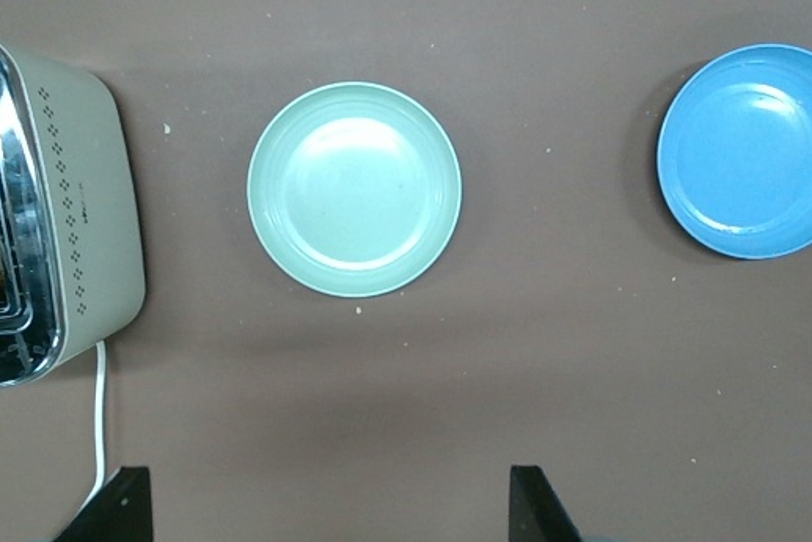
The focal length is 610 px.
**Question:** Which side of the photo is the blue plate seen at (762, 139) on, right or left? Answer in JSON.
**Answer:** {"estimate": "right"}

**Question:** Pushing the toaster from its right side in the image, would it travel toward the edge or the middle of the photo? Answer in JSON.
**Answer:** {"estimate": "the edge"}

